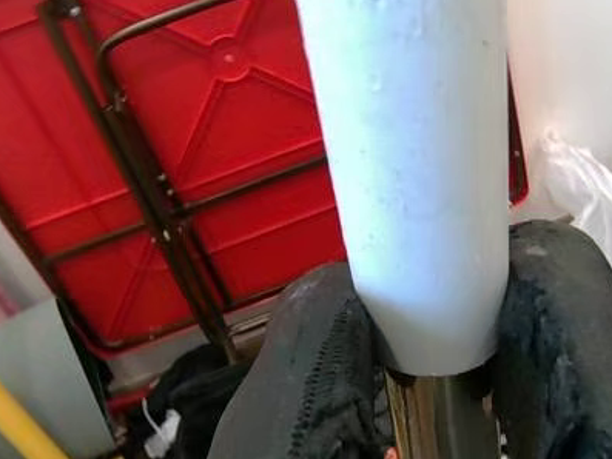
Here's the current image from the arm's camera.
> If you measured straight from the spot at (43, 67) to the spot at (415, 122) with a ruler, what would you get?
Options: 92 centimetres | 158 centimetres | 54 centimetres
92 centimetres
> is the spot at (269, 153) behind the spot at (190, 8) depth-wise
Options: No | Yes
Yes
> If I drew a straight line from the spot at (269, 153) to the spot at (202, 56), how long would it be?
Options: 35 centimetres | 4 centimetres | 9 centimetres | 18 centimetres
18 centimetres
> Say the depth of the spot at (43, 67).
Options: 43 centimetres | 88 centimetres
88 centimetres
> Tell me the distance from the camera to the spot at (415, 122).
Options: 3 centimetres | 6 centimetres
6 centimetres
